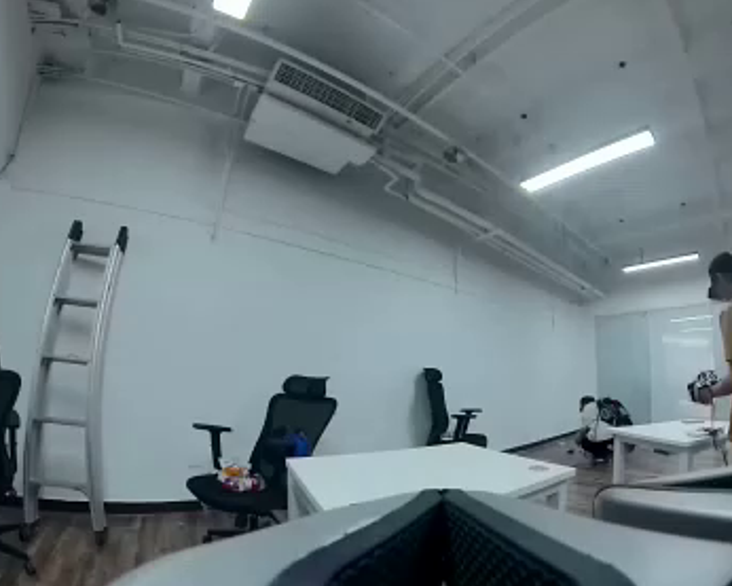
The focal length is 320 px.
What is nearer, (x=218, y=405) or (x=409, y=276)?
(x=218, y=405)

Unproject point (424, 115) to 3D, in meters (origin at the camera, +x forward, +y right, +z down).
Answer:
(2.991, 0.512, -1.776)

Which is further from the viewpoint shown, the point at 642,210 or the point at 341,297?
the point at 642,210

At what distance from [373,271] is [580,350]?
177.22 inches

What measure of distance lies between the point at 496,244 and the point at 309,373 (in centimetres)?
258.7

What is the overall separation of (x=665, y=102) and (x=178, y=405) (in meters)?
4.820

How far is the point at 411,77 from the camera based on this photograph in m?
2.403

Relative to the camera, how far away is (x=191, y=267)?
92.46 inches

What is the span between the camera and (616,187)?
3416 millimetres

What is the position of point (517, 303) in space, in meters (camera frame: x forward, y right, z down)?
(4.227, 2.140, 0.121)

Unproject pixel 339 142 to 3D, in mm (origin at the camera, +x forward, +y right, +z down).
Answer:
(2504, -235, -1188)

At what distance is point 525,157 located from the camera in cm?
331.8

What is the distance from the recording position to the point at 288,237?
2793 millimetres

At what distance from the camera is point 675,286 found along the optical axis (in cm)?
384.5

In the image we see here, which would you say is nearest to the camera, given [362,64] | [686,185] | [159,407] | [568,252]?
[159,407]

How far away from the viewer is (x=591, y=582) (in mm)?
36

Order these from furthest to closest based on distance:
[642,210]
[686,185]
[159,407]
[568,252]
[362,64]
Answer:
[568,252] > [642,210] > [686,185] > [362,64] > [159,407]

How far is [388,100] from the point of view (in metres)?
2.168

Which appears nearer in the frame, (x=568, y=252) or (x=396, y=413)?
(x=396, y=413)

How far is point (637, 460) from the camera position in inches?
104.72

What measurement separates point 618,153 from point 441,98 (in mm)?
1641

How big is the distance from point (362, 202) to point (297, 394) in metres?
2.000

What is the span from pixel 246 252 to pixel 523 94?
2767mm
